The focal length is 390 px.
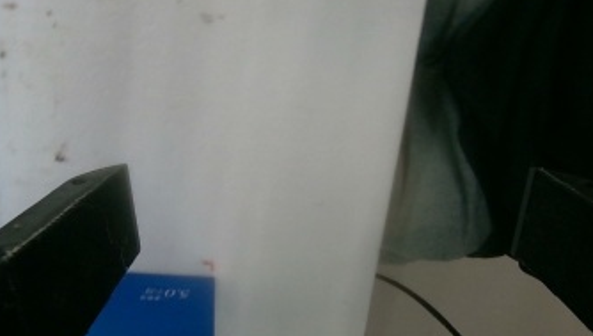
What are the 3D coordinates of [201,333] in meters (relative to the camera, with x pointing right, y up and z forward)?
(-0.061, -0.105, 0.244)

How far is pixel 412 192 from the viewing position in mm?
440

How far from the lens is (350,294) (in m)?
0.343

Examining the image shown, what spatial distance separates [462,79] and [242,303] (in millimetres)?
316

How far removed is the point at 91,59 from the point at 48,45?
2.8 centimetres

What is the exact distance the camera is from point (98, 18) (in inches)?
10.10

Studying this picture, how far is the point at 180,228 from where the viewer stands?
30.0 centimetres

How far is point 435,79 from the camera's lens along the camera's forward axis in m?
0.448

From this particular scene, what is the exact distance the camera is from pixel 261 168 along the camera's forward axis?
0.992ft

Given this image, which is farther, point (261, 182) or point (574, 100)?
point (574, 100)

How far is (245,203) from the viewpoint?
0.306 meters

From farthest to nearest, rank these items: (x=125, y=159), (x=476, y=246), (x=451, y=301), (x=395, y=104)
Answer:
(x=451, y=301) > (x=476, y=246) > (x=395, y=104) > (x=125, y=159)

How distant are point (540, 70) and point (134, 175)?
1.216 ft

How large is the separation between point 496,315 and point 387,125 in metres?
1.178

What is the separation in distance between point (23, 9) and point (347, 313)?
13.39 inches

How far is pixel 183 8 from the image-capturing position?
0.266 meters

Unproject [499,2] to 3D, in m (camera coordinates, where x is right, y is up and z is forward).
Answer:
(0.204, 0.166, 0.389)

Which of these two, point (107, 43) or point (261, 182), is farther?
point (261, 182)

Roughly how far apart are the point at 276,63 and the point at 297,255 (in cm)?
15.7

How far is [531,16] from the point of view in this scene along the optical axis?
364 millimetres

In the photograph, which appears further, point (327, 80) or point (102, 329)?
point (327, 80)

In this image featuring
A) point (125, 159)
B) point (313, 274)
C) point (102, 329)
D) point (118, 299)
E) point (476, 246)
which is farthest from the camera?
point (476, 246)

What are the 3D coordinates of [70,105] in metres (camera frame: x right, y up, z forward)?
(-0.159, 0.044, 0.265)
